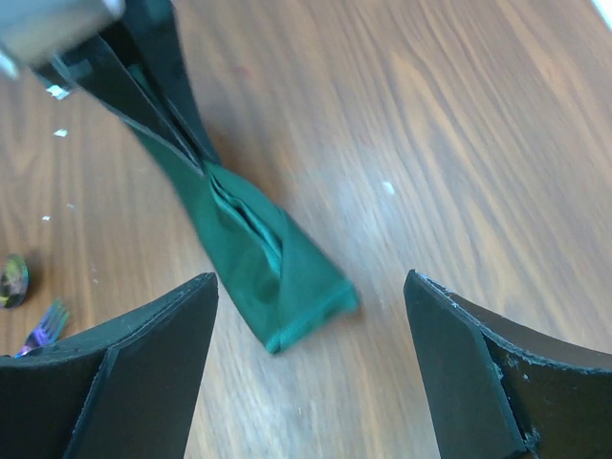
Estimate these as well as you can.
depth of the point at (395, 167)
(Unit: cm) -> 29.4
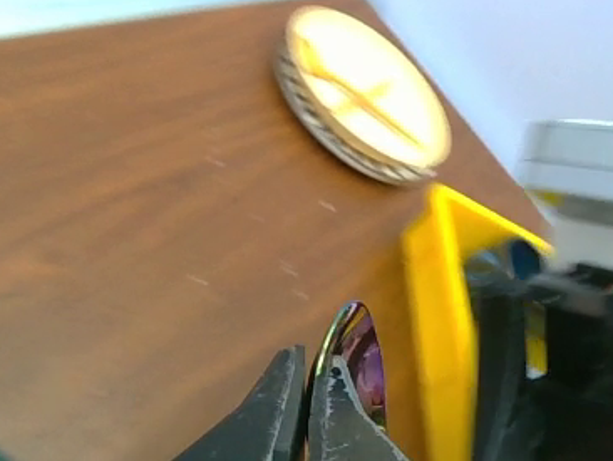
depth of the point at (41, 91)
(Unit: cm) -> 46.6
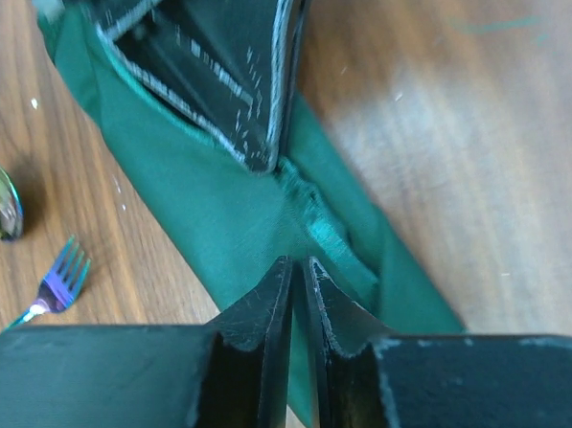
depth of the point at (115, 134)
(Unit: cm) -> 18.1
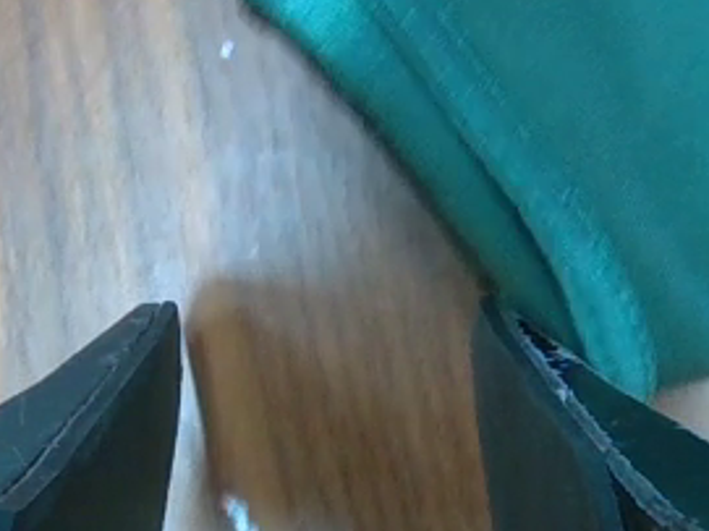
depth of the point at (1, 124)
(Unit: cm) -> 16.5
